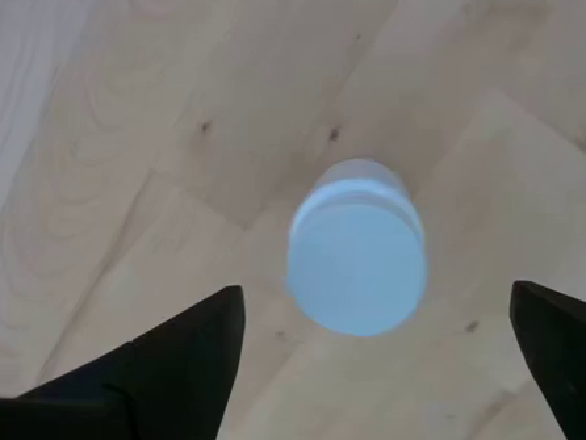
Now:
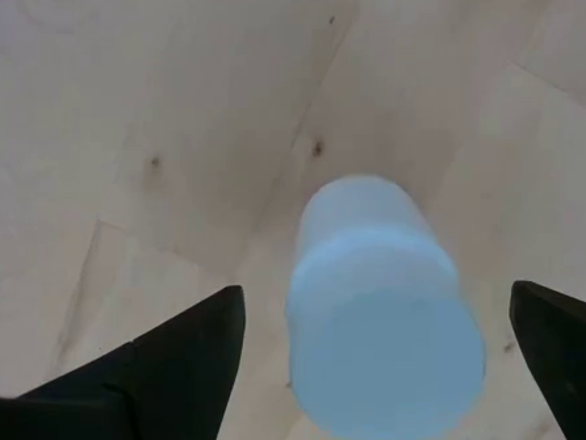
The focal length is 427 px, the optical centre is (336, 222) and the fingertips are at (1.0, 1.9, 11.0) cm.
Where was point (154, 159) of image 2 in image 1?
[205, 124]
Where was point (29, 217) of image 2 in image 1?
[99, 158]
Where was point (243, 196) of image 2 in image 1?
[269, 164]
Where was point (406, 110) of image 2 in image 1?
[409, 114]
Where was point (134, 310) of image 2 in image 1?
[164, 248]
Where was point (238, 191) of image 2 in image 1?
[265, 159]
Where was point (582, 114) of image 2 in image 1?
[549, 137]
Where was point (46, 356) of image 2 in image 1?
[85, 279]
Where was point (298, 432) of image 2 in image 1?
[285, 375]
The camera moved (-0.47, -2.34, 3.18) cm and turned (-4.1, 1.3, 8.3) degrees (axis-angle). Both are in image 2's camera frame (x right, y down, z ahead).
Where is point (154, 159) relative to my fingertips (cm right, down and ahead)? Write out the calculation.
Match in image 1: (205, 124)
Lens distortion: small
Corrected for the turn = (205, 124) rotated by (4.1, -1.3, -8.3) degrees = (177, 112)
Shift in y = 112 - 159 = -47 px
Pixels from centre = 112 - 222 = -110 px
Depth = (focal length * move down - pixels from centre * move ahead) / shift = (427 * (-2.34) - (-110) * 3.18) / (-47) = (-999.18 - (-349.8)) / (-47) = -649.38 / (-47) = 13.8 cm
Right of the camera = (x - centre x) * depth / focal length = (154 - 336) * 13.8 / 427 = -5.9 cm
Down from the camera = (y - centre y) * depth / focal length = (159 - 222) * 13.8 / 427 = -2.0 cm
From the fingertips = (right, down, depth) - fingertips = (-5.9, -2.0, 13.8) - (1.0, 1.9, 11.0) = (-6.9, -3.9, 2.8) cm
Between the fingers? no
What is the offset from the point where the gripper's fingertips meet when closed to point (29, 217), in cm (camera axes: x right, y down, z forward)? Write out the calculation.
Match in image 1: (99, 158)
Lens distortion: small
Corrected for the turn = (99, 158) rotated by (4.1, -1.3, -8.3) degrees = (74, 162)
Shift in y = 162 - 217 = -55 px
Pixels from centre = 162 - 222 = -60 px
Depth = (focal length * move down - pixels from centre * move ahead) / shift = (427 * (-2.34) - (-60) * 3.18) / (-55) = (-999.18 - (-190.8)) / (-55) = -808.38 / (-55) = 14.7 cm
Right of the camera = (x - centre x) * depth / focal length = (29 - 336) * 14.7 / 427 = -10.6 cm
Down from the camera = (y - centre y) * depth / focal length = (217 - 222) * 14.7 / 427 = -0.2 cm
From the fingertips = (right, down, depth) - fingertips = (-10.6, -0.2, 14.7) - (1.0, 1.9, 11.0) = (-11.6, -2.1, 3.7) cm
Between the fingers? no
